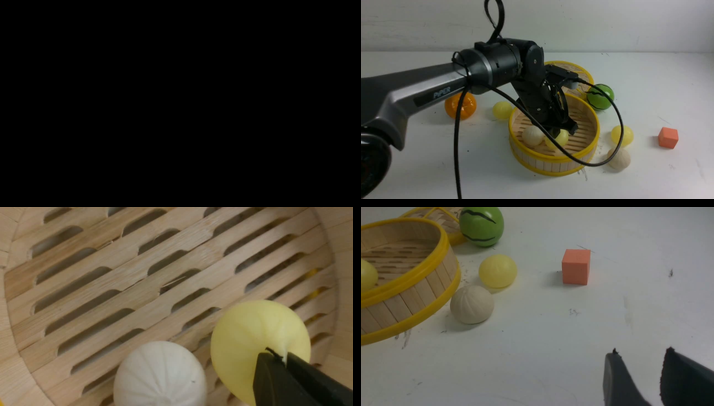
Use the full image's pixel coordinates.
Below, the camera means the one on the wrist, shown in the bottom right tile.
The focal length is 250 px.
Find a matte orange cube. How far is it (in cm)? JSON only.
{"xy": [576, 266], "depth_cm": 32.8}
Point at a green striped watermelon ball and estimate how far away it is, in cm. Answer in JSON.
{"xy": [481, 224], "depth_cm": 41.0}
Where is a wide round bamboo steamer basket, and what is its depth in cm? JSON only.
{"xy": [416, 276], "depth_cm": 29.7}
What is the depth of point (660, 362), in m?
0.250
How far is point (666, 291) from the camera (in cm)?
32.2
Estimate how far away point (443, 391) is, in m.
0.250
